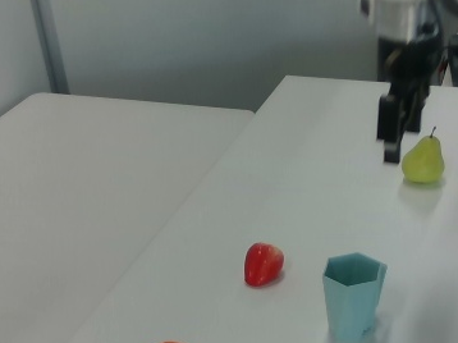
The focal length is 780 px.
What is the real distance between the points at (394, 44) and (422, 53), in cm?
3.8
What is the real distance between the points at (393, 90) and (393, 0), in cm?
11.5
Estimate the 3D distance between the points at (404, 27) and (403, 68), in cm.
5.5
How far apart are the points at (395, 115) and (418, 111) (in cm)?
12.4
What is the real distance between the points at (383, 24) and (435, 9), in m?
0.06
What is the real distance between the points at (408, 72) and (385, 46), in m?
0.04
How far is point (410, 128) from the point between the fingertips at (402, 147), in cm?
4.4
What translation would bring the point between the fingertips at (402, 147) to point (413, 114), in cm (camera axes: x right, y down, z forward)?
1.8, -4.8, 1.0
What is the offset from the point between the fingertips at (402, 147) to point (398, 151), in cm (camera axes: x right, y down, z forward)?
-1.6, 1.4, -5.1
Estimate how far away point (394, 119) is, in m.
0.98
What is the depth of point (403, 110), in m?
1.01
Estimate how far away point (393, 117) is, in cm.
97.9
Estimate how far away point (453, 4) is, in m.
0.82
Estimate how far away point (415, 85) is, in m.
1.02
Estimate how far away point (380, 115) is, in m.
0.99
